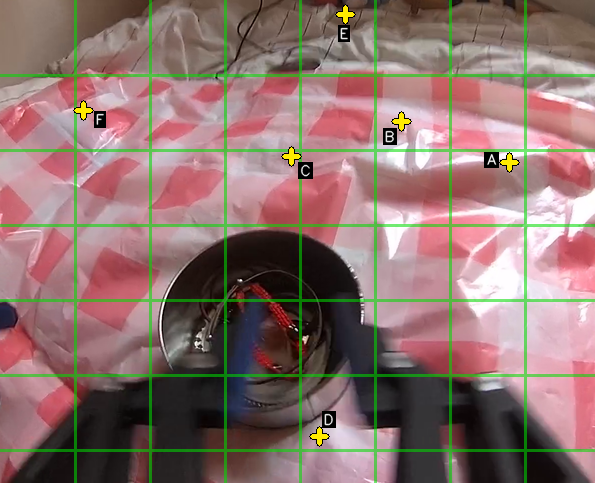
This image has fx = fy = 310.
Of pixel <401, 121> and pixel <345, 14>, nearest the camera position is pixel <401, 121>.
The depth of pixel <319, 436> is 132 millimeters.
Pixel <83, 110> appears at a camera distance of 340 millimeters.
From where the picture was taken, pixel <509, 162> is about 205 millimeters away.
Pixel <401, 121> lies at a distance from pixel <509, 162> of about 106 millimeters.
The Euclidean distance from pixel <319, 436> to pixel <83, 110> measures 484 millimeters.
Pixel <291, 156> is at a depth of 259 millimeters.
